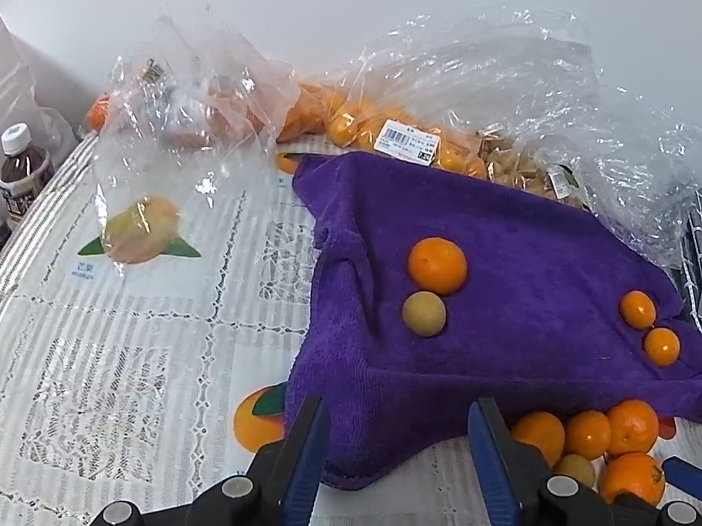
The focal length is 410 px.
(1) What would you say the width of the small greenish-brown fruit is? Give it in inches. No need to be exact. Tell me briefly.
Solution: I'd estimate 1 inch.
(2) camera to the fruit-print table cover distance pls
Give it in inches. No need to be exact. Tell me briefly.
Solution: Close to 7 inches.
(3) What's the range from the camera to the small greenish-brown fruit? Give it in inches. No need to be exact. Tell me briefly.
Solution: The depth is 10 inches.
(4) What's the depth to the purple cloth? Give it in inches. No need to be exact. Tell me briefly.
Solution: That's 13 inches.
